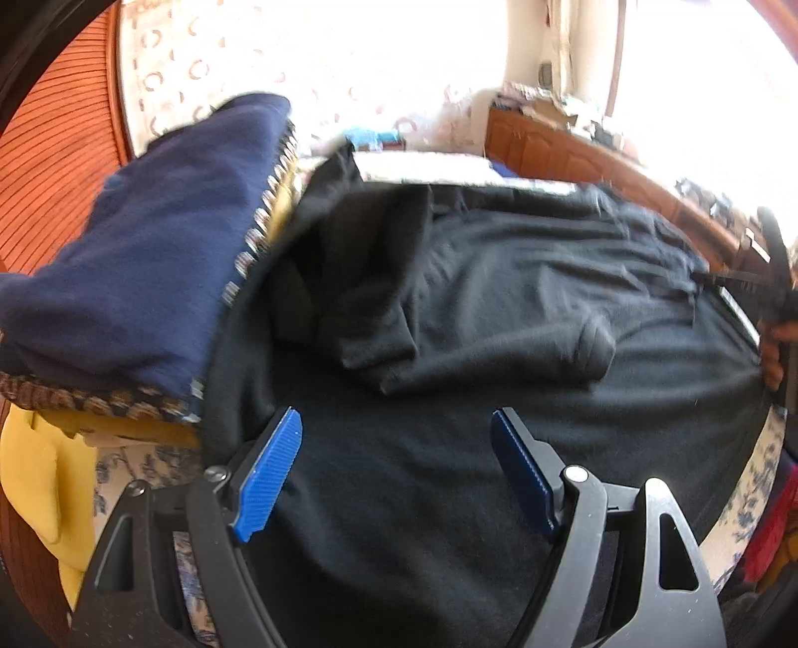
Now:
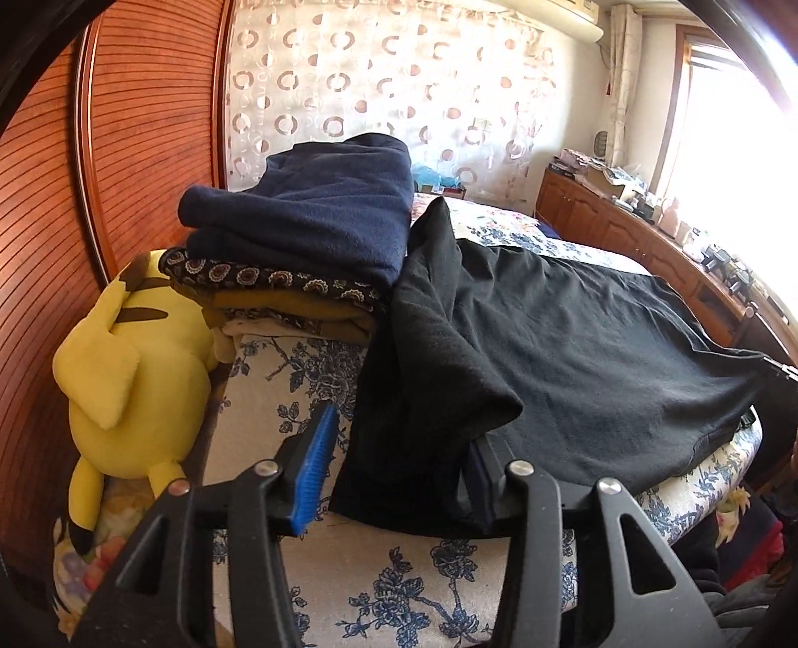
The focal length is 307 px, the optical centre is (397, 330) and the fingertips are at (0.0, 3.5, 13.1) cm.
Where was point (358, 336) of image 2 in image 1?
[196, 443]
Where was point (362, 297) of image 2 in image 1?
[156, 412]
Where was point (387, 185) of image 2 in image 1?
[222, 163]
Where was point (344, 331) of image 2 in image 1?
[181, 438]
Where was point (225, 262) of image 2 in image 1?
[30, 377]
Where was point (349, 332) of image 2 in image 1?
[186, 439]
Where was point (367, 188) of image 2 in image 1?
[192, 179]
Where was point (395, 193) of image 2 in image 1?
[231, 169]
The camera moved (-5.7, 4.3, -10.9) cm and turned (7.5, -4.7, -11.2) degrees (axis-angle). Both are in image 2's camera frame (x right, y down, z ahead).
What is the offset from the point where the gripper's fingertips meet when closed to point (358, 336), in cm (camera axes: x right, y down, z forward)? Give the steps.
In image 1: (196, 443)
Lens distortion: too large to triangulate
Depth by eye ≈ 21.8 cm
Right of the camera = (x - centre x) × depth / focal length = (358 - 397) × 21.8 / 307 = -2.8 cm
Down from the camera = (y - centre y) × depth / focal length = (336 - 330) × 21.8 / 307 = 0.4 cm
From the fingertips = (right, down, depth) - fingertips = (-2.8, 0.4, 21.8) - (0.0, 3.5, 13.1) = (-2.8, -3.1, 8.7) cm
Between the fingers? no
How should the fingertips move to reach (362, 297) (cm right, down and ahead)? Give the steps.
In image 1: (156, 412)
Lens distortion: too large to triangulate
Depth by eye ≈ 18.9 cm
Right of the camera = (x - centre x) × depth / focal length = (362 - 397) × 18.9 / 307 = -2.2 cm
Down from the camera = (y - centre y) × depth / focal length = (297 - 330) × 18.9 / 307 = -2.0 cm
From the fingertips = (right, down, depth) - fingertips = (-2.2, -2.0, 18.9) - (0.0, 3.5, 13.1) = (-2.2, -5.5, 5.8) cm
Between the fingers? no
